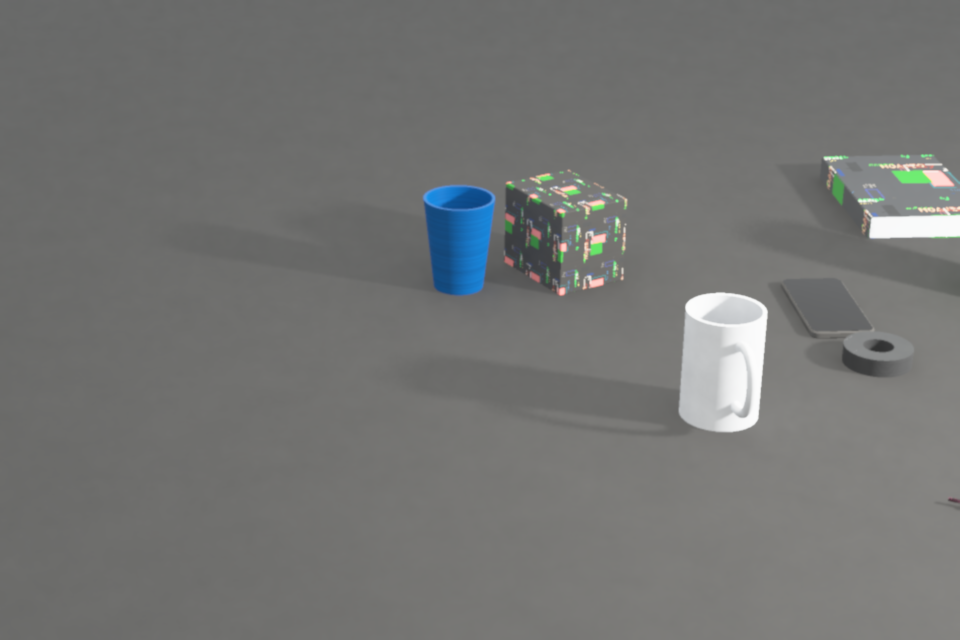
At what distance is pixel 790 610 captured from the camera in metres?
1.429

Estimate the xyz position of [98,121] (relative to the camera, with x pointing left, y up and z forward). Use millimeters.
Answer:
(543, 282, 2533)

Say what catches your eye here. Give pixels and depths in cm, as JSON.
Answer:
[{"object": "cup", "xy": [458, 236], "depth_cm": 195.3}]

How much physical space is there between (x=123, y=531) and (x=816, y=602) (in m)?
0.585

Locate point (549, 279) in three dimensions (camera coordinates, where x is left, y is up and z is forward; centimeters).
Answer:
(-7.8, 4.6, 200.5)

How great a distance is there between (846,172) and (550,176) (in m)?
0.456

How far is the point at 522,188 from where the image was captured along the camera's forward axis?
6.638 ft

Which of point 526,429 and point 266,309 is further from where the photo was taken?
point 266,309

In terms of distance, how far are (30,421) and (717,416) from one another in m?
0.657

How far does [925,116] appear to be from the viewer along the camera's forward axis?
2608 mm

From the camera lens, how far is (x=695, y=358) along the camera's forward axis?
1.688 metres

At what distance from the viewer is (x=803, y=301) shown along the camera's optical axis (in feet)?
6.459

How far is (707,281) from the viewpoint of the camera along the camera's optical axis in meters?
2.037

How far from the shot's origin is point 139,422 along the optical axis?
1.705m

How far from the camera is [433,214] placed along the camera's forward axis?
1.952 meters

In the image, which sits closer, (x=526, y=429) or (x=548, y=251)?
(x=526, y=429)

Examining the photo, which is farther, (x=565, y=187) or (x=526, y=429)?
(x=565, y=187)

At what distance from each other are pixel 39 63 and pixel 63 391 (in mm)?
1165
